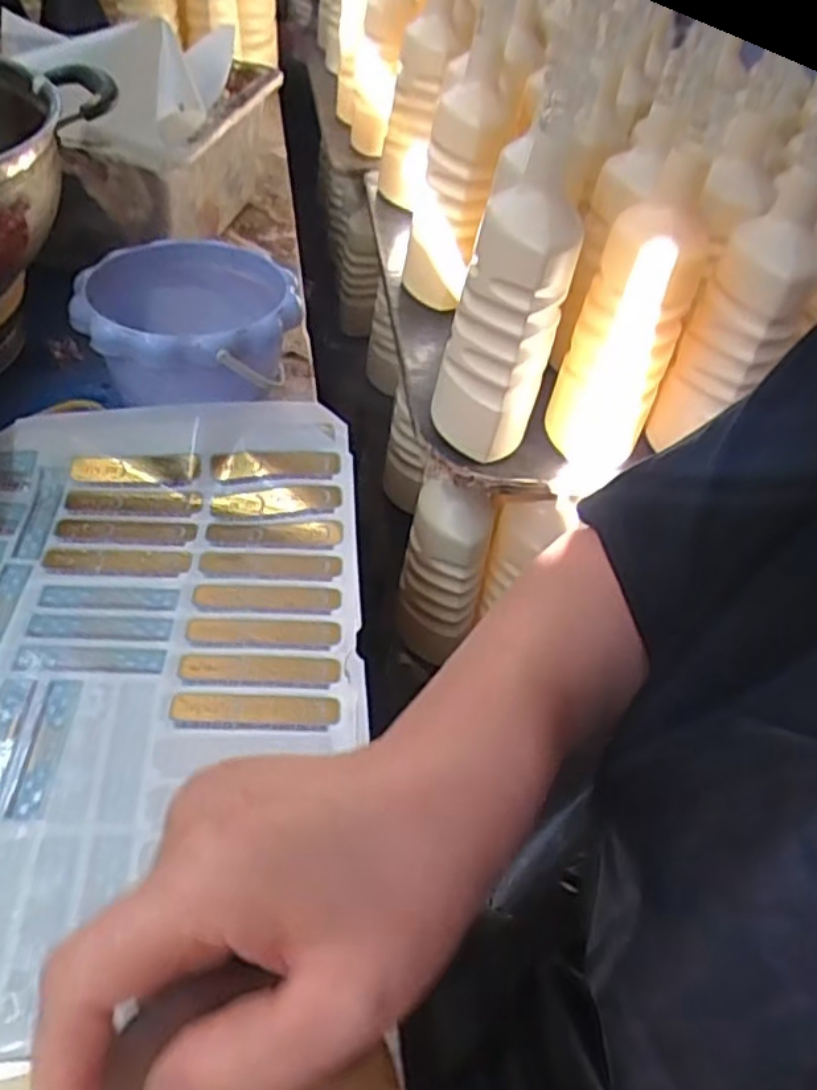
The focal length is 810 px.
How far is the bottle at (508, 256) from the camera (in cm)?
56.4
